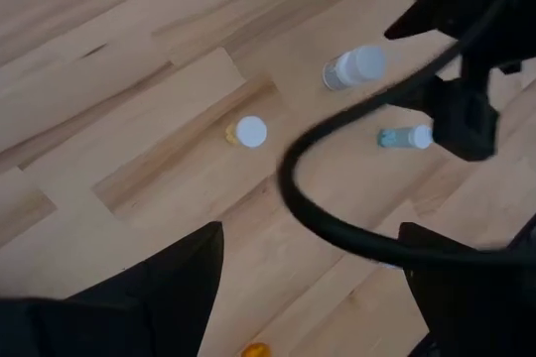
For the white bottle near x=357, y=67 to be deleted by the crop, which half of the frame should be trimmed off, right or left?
right
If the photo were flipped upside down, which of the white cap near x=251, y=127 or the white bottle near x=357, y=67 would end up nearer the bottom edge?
the white bottle
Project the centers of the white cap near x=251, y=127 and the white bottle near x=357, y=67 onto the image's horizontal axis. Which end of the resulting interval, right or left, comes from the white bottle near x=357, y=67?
right
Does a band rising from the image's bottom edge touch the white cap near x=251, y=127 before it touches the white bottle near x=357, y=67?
yes
